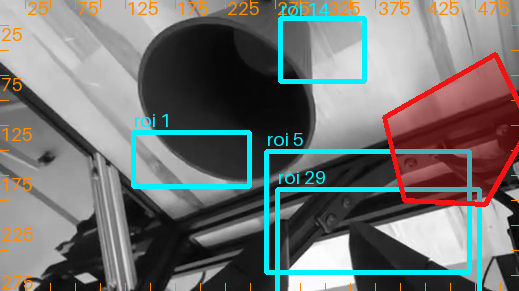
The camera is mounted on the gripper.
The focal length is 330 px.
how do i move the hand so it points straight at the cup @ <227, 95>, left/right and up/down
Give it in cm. Move 5.5 cm to the left and 3.2 cm up.
